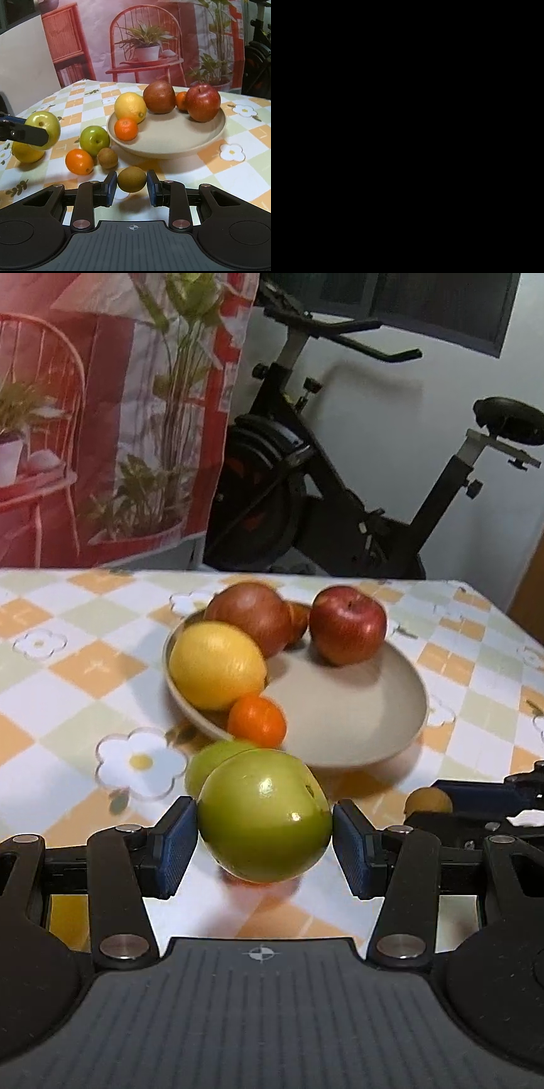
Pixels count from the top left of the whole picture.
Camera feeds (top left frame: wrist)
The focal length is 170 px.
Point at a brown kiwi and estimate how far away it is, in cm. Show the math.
Location: (131, 179)
Opposite edges: (132, 166), (132, 193)
Size in the image = 193 - 166 = 27 px
Physical size ≈ 2.4 cm
Depth = focal length * physical size / size in the image = 170 * 2.4 / 27 = 15.1 cm
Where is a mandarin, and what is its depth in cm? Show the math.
Location: (126, 129)
Opposite edges: (114, 131), (138, 127)
Size in the image = sqrt((138 - 114)^2 + (131 - 127)^2) = 24 px
Physical size ≈ 3.6 cm
Depth = focal length * physical size / size in the image = 170 * 3.6 / 24 = 25.5 cm
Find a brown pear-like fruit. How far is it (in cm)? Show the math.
Location: (159, 97)
Opposite edges: (153, 81), (166, 113)
Size in the image = sqrt((166 - 153)^2 + (113 - 81)^2) = 35 px
Physical size ≈ 6.2 cm
Depth = focal length * physical size / size in the image = 170 * 6.2 / 35 = 30.1 cm
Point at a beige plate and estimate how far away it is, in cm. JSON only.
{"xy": [185, 144], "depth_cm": 23.6}
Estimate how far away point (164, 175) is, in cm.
20.2
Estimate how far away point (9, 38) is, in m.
0.873
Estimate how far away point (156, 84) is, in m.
0.293
